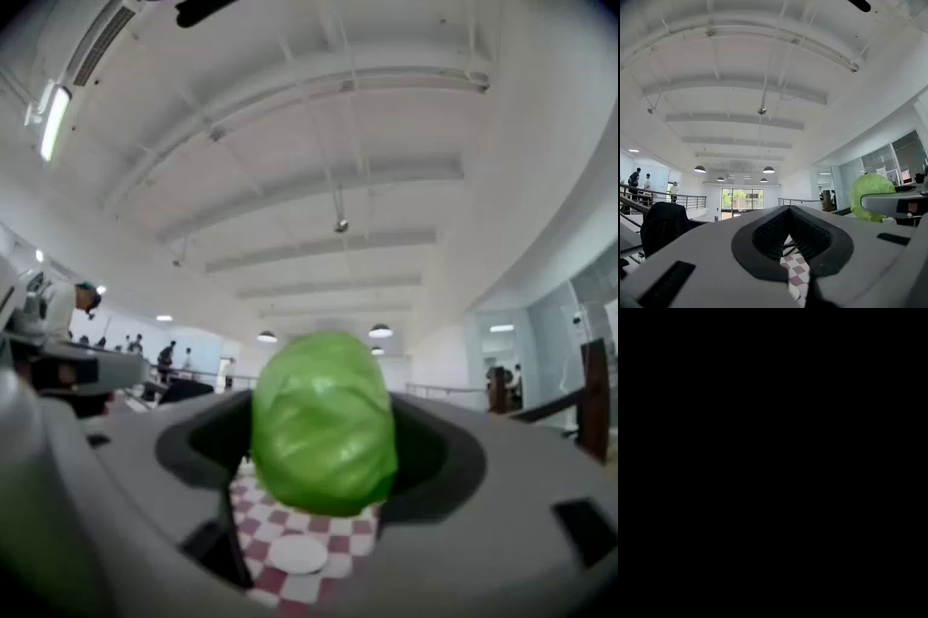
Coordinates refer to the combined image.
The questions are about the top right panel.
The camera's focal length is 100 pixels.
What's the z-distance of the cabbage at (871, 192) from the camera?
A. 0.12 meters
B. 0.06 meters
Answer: A.
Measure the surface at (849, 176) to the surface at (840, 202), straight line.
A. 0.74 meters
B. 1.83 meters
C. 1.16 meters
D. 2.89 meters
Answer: C.
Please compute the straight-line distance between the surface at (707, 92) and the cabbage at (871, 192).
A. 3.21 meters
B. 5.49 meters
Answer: A.
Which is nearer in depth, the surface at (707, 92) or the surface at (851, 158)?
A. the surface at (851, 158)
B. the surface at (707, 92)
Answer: B.
